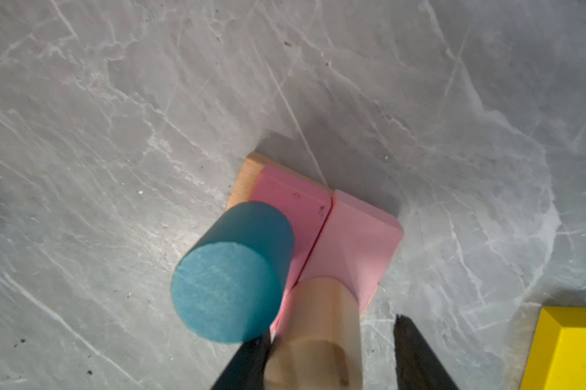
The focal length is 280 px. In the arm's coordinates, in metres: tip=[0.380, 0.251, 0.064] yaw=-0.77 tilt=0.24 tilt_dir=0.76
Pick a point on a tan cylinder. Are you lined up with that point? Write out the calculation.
Tan cylinder: pixel (314, 368)
Going straight down, the gripper lands at: (331, 332)
Offset right in the picture ~ -0.006 m
Offset up in the picture ~ 0.000 m
Picture right, in the arm's axes = (cos(yaw), sin(yaw)) = (cos(-0.77), sin(-0.77)) = (0.718, -0.696)
Picture up, in the arm's axes = (-sin(yaw), cos(yaw)) = (0.696, 0.718)
Move = offset right * picture right + offset up * picture up = -0.006 * (0.718, -0.696) + 0.000 * (0.696, 0.718) = (-0.004, 0.004) m
Goal = tip + move = (0.380, 0.251) + (-0.004, 0.004) = (0.376, 0.255) m
Length of the move = sqrt((-0.004)**2 + 0.004**2) = 0.006 m
Lined up (within 0.02 m)? 0.006 < 0.02, so yes
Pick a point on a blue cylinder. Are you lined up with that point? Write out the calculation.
Blue cylinder: pixel (230, 276)
Going straight down, the gripper lands at: (331, 332)
Offset right in the picture ~ -0.027 m
Offset up in the picture ~ 0.028 m
Picture right, in the arm's axes = (cos(yaw), sin(yaw)) = (cos(-0.77), sin(-0.77)) = (0.718, -0.696)
Picture up, in the arm's axes = (-sin(yaw), cos(yaw)) = (0.696, 0.718)
Move = offset right * picture right + offset up * picture up = -0.027 * (0.718, -0.696) + 0.028 * (0.696, 0.718) = (0.000, 0.039) m
Goal = tip + move = (0.380, 0.251) + (0.000, 0.039) = (0.380, 0.290) m
Length of the move = sqrt(0.000**2 + 0.039**2) = 0.039 m
Lined up (within 0.02 m)? 0.039 >= 0.02, so no
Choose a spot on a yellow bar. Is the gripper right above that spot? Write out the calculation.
Yellow bar: pixel (574, 337)
Going straight down, the gripper lands at: (331, 332)
Offset right in the picture ~ 0.120 m
Offset up in the picture ~ -0.037 m
Picture right, in the arm's axes = (cos(yaw), sin(yaw)) = (cos(-0.77), sin(-0.77)) = (0.718, -0.696)
Picture up, in the arm's axes = (-sin(yaw), cos(yaw)) = (0.696, 0.718)
Move = offset right * picture right + offset up * picture up = 0.120 * (0.718, -0.696) + (-0.037) * (0.696, 0.718) = (0.060, -0.110) m
Goal = tip + move = (0.380, 0.251) + (0.060, -0.110) = (0.440, 0.141) m
Length of the move = sqrt(0.060**2 + (-0.110)**2) = 0.125 m
Lined up (within 0.02 m)? 0.125 >= 0.02, so no
